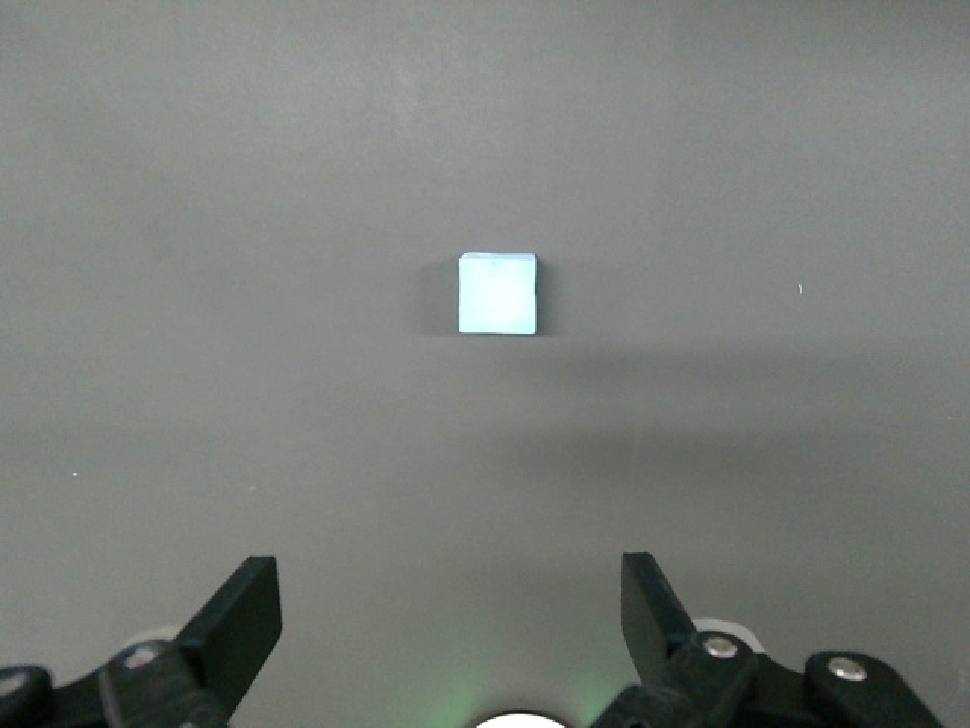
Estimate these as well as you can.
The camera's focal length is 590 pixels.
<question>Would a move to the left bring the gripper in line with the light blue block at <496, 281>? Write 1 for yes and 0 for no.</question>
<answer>0</answer>
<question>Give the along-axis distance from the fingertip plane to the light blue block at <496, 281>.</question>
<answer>Looks like 32.3 cm.</answer>
